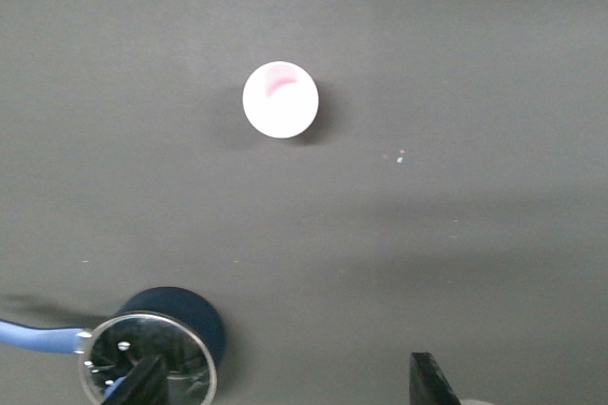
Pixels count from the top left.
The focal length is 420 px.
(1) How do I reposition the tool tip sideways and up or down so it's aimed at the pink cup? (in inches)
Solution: left by 1.3; up by 7.1
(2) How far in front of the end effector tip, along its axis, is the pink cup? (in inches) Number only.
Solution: 13.8
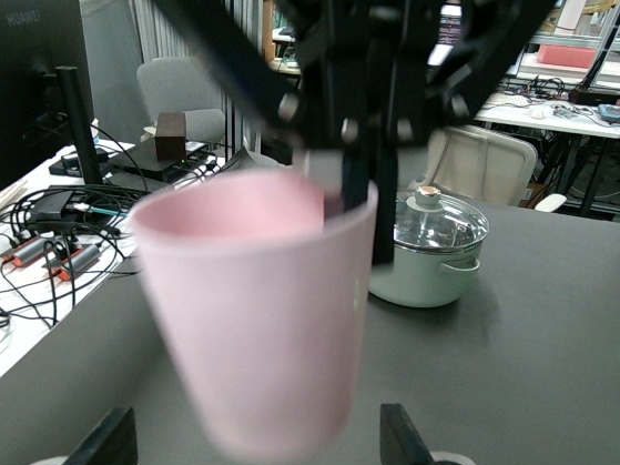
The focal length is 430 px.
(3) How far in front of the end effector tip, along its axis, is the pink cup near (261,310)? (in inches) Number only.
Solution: 0.7
